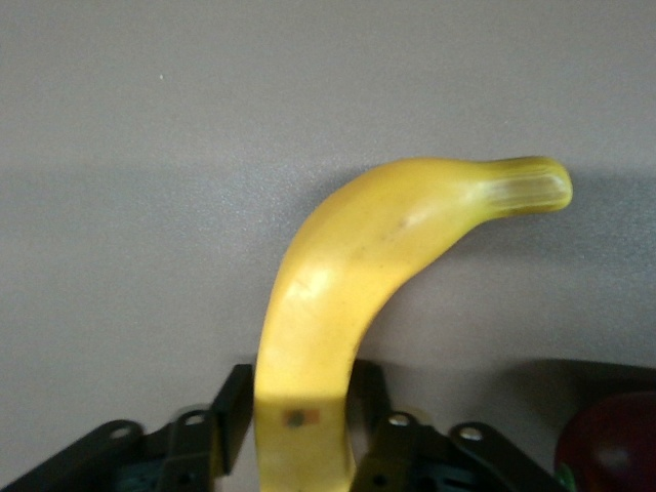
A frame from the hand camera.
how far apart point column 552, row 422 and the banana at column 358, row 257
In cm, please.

Roughly 9.6 cm

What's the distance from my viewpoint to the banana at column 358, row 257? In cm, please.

Roughly 11.8 cm

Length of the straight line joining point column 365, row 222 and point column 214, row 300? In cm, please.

Roughly 7.9 cm

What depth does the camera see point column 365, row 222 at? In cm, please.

Roughly 12.0 cm

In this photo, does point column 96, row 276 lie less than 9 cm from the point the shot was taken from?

No

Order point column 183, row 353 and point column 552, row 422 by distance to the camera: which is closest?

Point column 552, row 422

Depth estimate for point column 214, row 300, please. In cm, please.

Roughly 16.4 cm

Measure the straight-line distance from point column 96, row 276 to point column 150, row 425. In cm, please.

Roughly 7.1 cm

